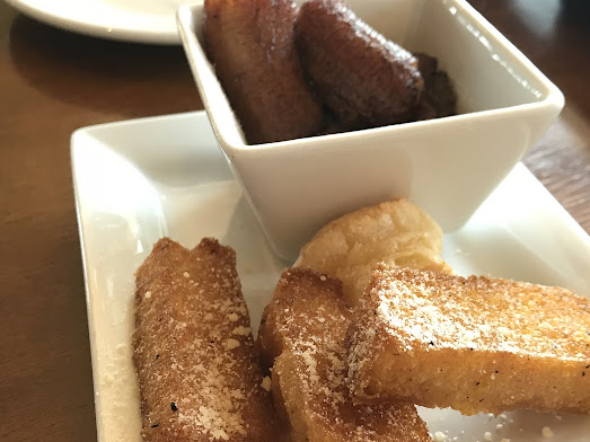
Query: In this photo, does point (512, 149) lie less than 20 inches from the point the shot was taken from?
(1) Yes (2) No
Result: (1)
Query: I'm checking: the fried polenta stick at pixel (482, 346) further than 5 inches from the camera?
(1) Yes (2) No
Result: (1)
Query: What distance is there between point (179, 364) and the fried polenta stick at pixel (482, 346)?
(1) 1 inch (2) 2 inches (3) 5 inches (4) 3 inches
Result: (4)
Query: How far does the camera sit from the white square bowl at pixel (394, 150)?
(1) 11 inches (2) 19 inches (3) 34 inches (4) 6 inches
Result: (1)
Query: Which has the larger distance to the camera, point (555, 218) or point (179, 364)?
(1) point (555, 218) (2) point (179, 364)
Result: (1)
Query: What depth does the camera see point (18, 228) at?
(1) 12 inches (2) 8 inches
Result: (1)
